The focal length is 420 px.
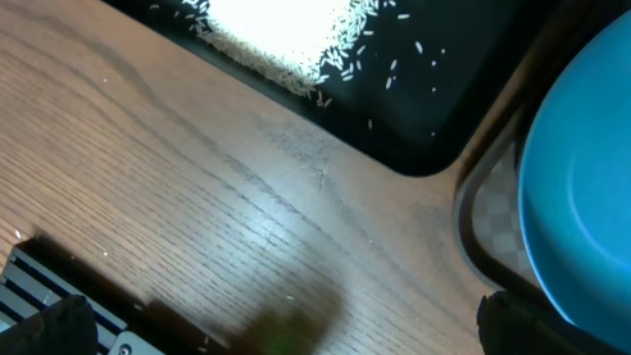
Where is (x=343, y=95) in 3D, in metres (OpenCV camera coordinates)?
(0.017, -0.051, 0.262)

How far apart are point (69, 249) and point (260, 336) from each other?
0.525 feet

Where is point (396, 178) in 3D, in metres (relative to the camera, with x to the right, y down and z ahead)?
(0.051, 0.001, 0.270)

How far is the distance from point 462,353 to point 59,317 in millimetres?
261

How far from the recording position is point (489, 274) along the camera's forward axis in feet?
0.882

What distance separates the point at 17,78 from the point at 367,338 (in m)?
0.315

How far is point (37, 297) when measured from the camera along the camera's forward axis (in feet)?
0.963

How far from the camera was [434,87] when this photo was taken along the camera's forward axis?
256mm

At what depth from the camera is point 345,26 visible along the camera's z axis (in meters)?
0.256

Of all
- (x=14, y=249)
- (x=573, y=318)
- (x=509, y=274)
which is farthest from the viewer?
(x=14, y=249)

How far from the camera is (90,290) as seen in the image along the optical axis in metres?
0.296

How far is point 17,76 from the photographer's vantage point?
0.291 meters

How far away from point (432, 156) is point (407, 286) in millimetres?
87

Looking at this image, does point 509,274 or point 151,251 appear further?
point 151,251

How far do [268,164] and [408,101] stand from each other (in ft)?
0.320

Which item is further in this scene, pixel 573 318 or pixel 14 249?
pixel 14 249

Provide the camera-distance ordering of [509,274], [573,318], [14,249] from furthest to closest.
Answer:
[14,249]
[509,274]
[573,318]

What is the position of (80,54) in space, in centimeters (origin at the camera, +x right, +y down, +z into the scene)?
(-16.8, -8.8, 28.3)

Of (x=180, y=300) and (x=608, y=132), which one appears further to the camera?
(x=180, y=300)

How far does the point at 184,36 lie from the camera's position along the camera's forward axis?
0.881ft

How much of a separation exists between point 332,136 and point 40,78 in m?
0.219

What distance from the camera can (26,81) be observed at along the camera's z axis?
29.1 cm

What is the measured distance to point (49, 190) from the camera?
0.301 meters
